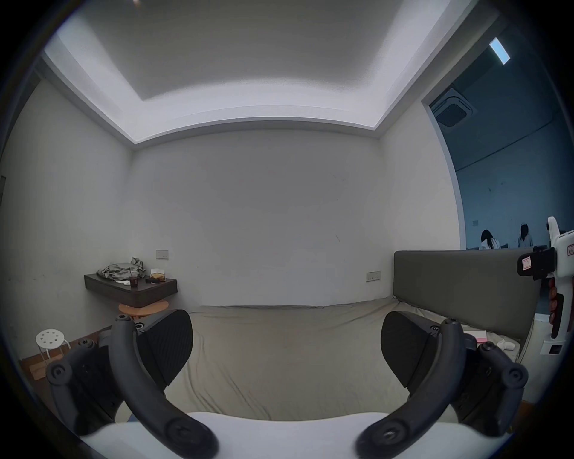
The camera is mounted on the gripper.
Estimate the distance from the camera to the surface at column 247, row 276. 1.51m.
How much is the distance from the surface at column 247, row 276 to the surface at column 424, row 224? 1.68m.
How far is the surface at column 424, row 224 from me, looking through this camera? 1.19m.
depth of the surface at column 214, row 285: 1.48m.
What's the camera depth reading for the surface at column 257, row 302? 1.49m.
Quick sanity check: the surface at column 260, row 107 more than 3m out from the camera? No.
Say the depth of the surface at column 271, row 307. 1.46m.
